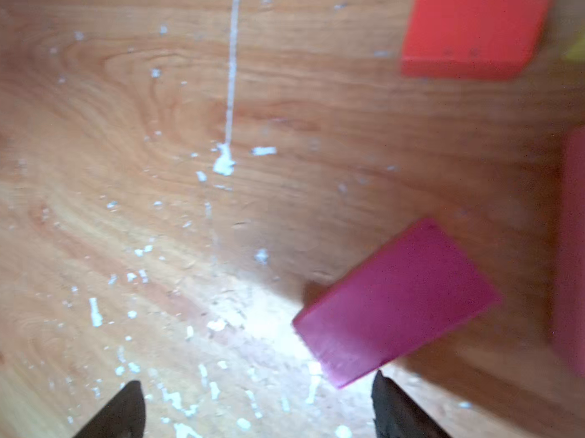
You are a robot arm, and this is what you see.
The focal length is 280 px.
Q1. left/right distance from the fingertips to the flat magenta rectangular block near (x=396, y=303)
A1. Estimate: 1.8 inches to the right.

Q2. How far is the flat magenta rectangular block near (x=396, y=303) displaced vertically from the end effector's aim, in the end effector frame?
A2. Offset is 1.0 inches up.

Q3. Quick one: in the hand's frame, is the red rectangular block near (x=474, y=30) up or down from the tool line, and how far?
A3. Move the gripper 4.0 inches up.

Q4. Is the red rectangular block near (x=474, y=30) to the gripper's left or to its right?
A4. For the red rectangular block near (x=474, y=30), it's right.

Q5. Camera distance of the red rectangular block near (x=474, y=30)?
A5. 3.0 inches from the camera.

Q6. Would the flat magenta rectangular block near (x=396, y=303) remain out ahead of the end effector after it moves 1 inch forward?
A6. no

